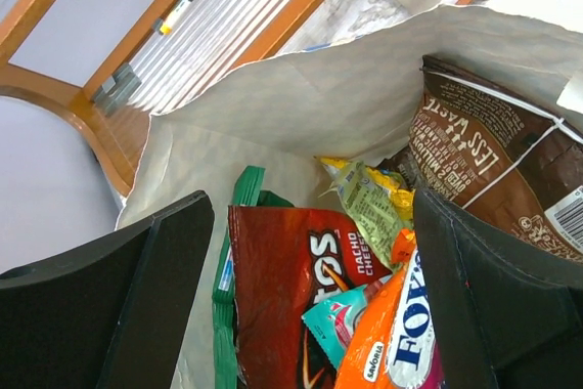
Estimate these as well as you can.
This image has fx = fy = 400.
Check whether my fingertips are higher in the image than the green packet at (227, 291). Yes.
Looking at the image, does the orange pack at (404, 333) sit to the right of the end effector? Yes.
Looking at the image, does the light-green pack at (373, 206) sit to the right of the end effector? Yes.
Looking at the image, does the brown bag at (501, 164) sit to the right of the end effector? Yes.
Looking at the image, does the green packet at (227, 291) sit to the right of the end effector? No.
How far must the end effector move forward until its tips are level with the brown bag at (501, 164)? Approximately 0.075 metres.
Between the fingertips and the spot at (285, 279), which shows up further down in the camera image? The spot at (285, 279).
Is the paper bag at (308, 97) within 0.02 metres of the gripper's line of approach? No.
